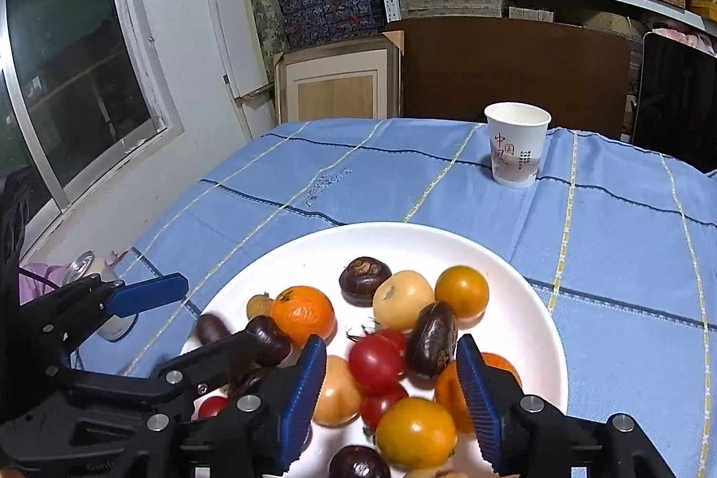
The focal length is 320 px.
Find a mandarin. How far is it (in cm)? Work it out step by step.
Position in the image: (310, 315)
Edges: (285, 290), (325, 339)
Size in pixels = √((325 - 285)² + (339 - 290)²) = 63 px
True size ≈ 4.3 cm
Distance = focal length · true size / size in pixels = 320 · 4.3 / 63 = 21.8 cm
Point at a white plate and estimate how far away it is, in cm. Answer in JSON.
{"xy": [537, 323], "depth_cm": 18.4}
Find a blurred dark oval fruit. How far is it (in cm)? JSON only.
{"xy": [433, 338], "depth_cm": 17.1}
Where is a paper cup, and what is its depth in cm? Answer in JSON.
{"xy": [516, 144], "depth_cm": 30.1}
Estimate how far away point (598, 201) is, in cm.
30.7
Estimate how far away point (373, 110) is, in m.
1.173
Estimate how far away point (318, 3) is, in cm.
109.0
